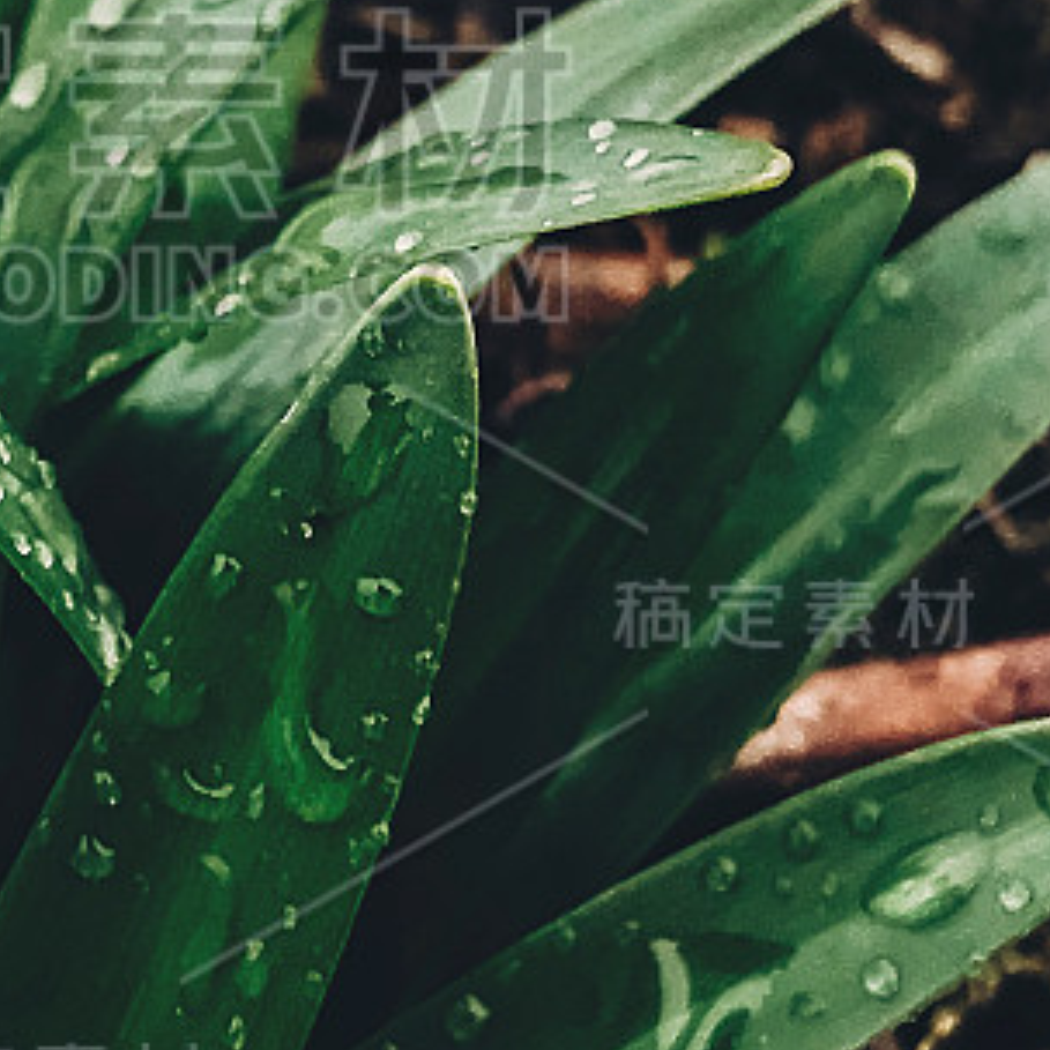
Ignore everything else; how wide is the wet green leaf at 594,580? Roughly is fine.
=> My estimate is 1 cm.
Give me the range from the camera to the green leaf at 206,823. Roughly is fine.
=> Approximately 11 cm.
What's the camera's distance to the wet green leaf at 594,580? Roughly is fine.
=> Around 13 cm.
